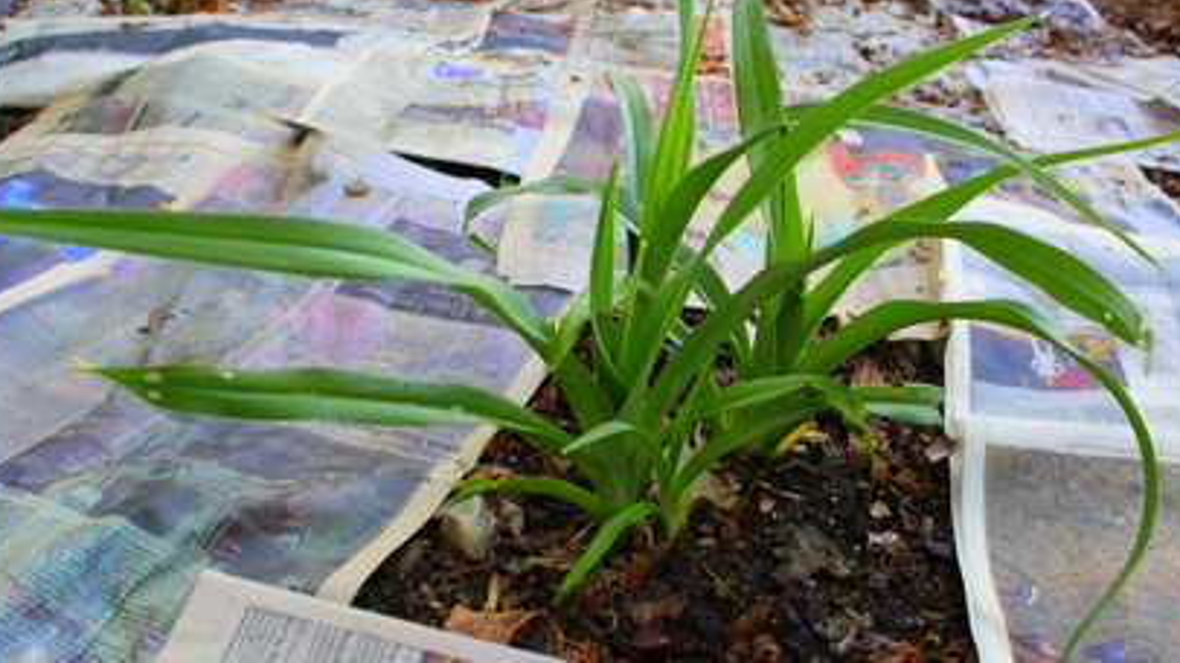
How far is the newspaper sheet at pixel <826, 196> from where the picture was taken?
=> 1.024 m.
